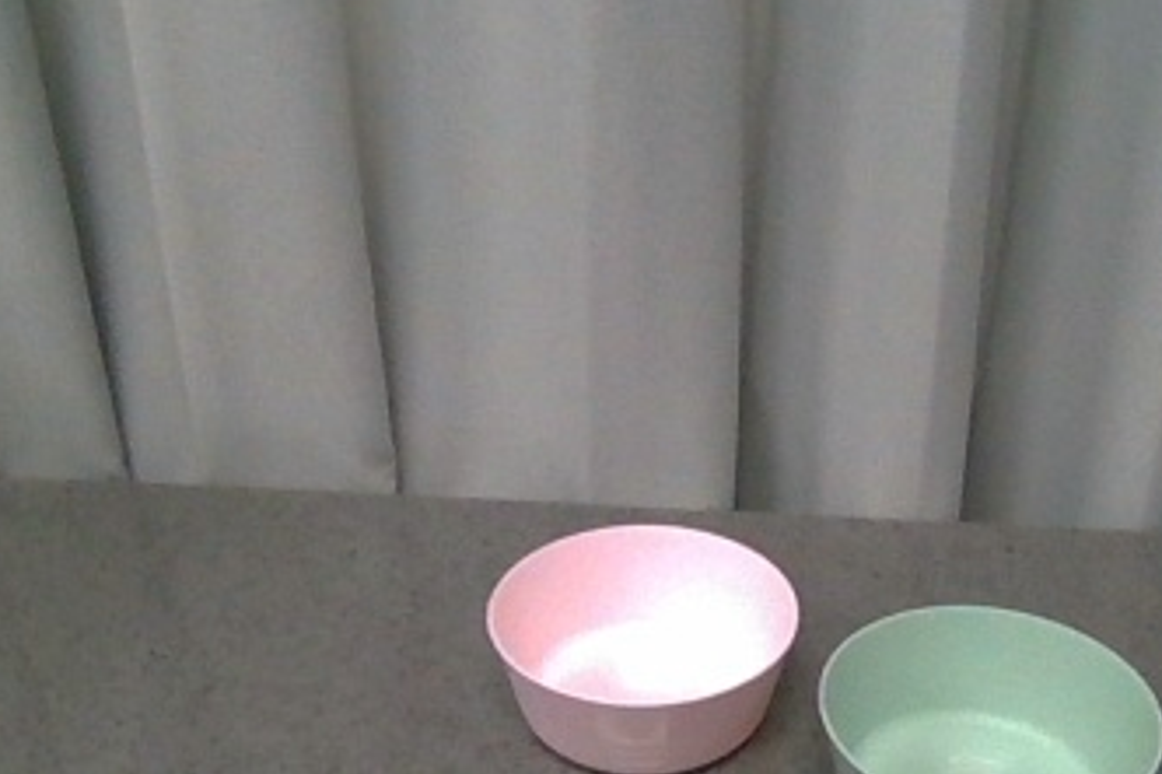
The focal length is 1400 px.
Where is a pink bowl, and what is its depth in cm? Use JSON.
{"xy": [642, 639], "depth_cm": 58.8}
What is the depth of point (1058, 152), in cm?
62.5
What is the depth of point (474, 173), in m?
0.618
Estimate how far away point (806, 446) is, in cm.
69.4
